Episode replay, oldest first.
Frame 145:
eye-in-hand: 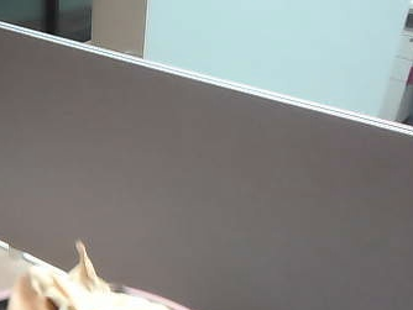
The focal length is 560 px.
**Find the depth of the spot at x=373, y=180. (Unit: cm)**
50.8 cm.

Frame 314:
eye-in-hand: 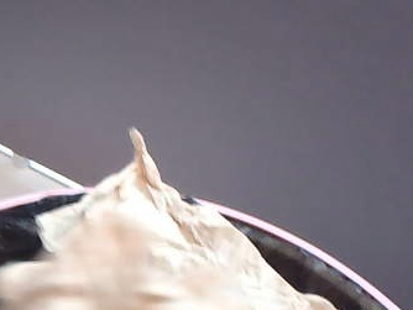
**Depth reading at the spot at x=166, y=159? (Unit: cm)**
56.6 cm.

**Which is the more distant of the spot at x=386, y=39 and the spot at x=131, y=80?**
The spot at x=131, y=80.

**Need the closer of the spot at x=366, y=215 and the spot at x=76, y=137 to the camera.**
The spot at x=366, y=215.

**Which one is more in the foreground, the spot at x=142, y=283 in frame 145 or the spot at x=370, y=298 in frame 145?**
The spot at x=370, y=298 in frame 145.

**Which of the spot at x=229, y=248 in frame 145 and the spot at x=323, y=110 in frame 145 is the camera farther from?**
The spot at x=229, y=248 in frame 145.

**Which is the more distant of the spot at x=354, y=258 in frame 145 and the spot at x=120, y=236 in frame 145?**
The spot at x=120, y=236 in frame 145.

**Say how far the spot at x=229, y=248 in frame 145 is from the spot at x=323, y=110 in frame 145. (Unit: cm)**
18.4 cm.

